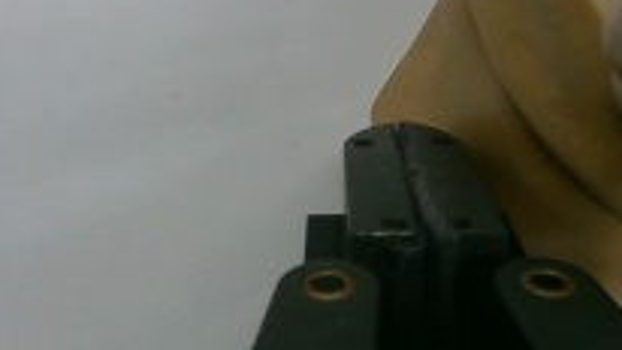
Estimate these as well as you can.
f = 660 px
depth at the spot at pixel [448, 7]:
10cm.
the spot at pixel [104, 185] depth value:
14cm.
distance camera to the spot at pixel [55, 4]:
16cm.
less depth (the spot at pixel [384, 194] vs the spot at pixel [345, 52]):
The spot at pixel [384, 194].
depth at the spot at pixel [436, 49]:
10cm.
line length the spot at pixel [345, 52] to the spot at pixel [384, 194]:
8cm.
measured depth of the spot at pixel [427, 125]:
11cm.
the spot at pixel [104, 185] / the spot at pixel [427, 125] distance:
7cm.
